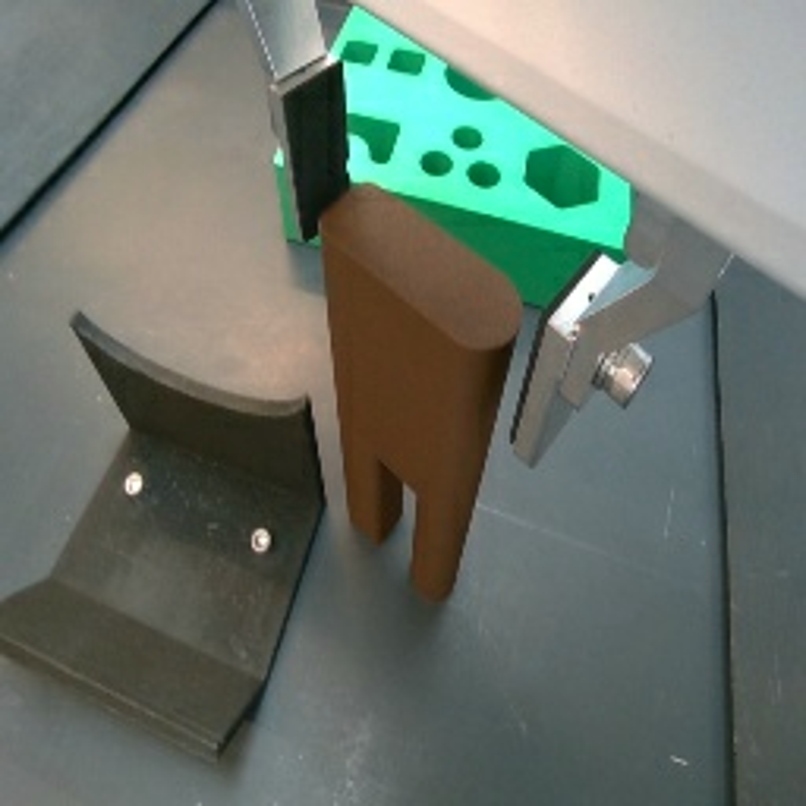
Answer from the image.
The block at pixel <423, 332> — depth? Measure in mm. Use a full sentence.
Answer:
Seen from the camera, the block at pixel <423, 332> lies at a depth of 135 mm.
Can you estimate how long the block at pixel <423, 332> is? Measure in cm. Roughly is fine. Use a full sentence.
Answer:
At its longest, the block at pixel <423, 332> measures roughly 14 cm.
